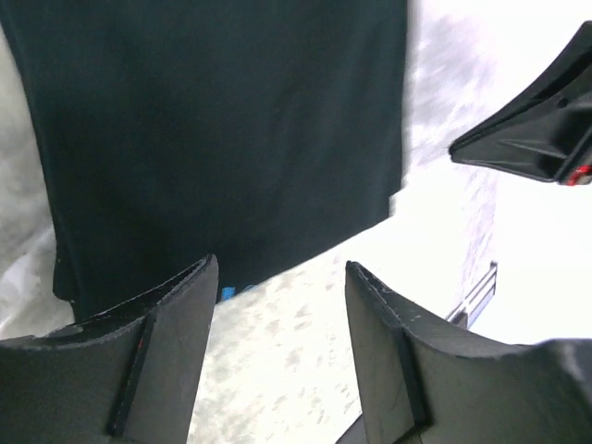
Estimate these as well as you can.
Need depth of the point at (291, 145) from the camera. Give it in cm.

Looks like 24.9 centimetres.

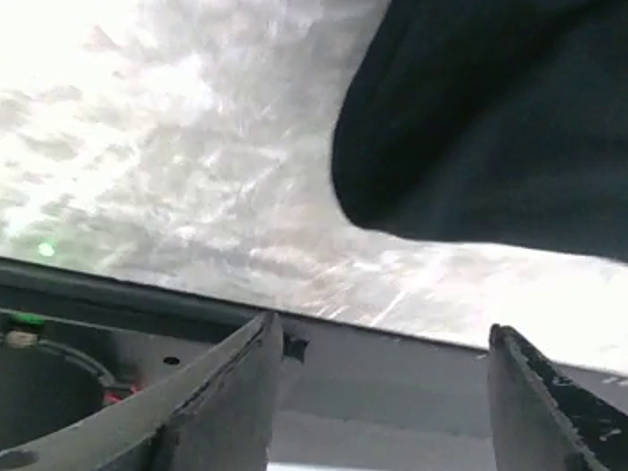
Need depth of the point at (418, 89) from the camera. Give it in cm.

Looks like 18.5 centimetres.

